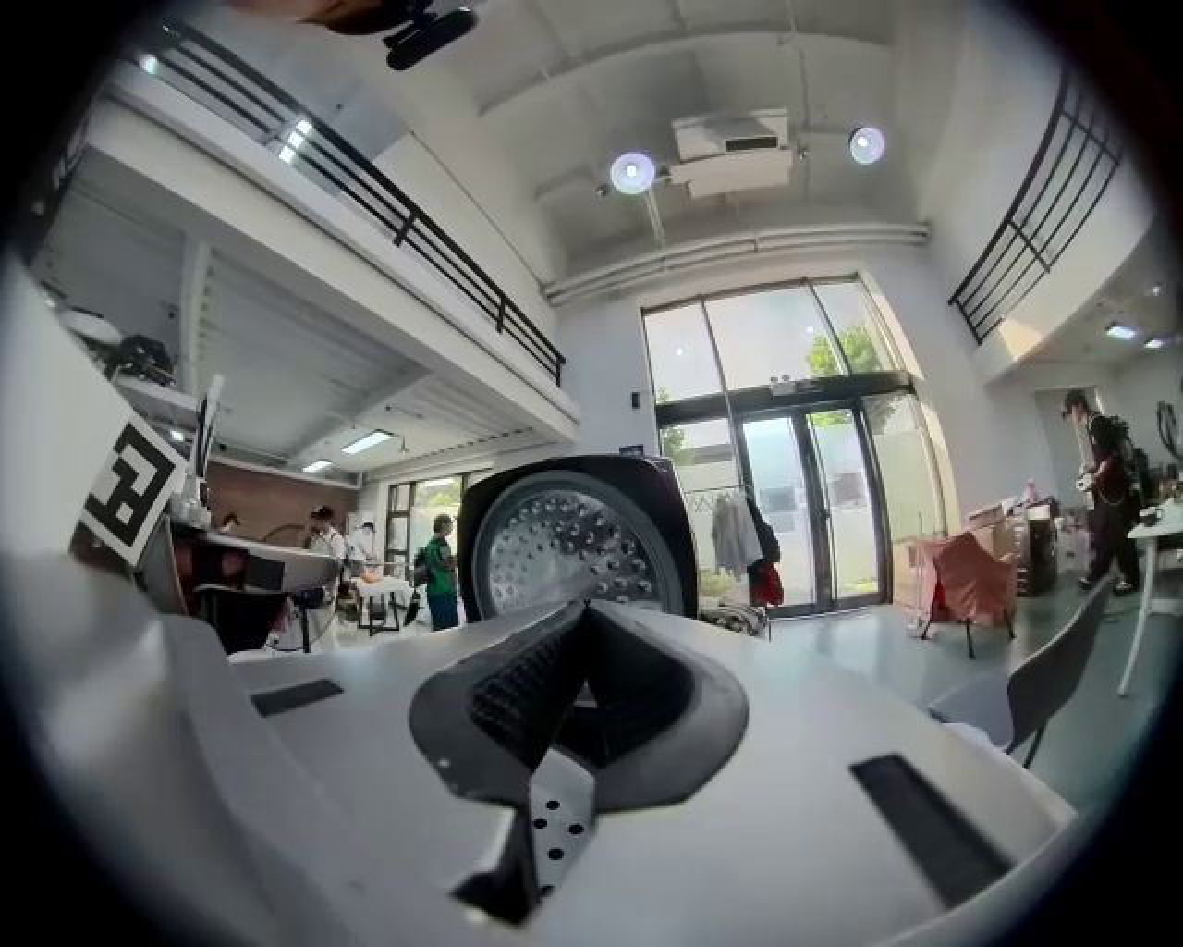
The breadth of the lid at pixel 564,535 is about 121 millimeters.
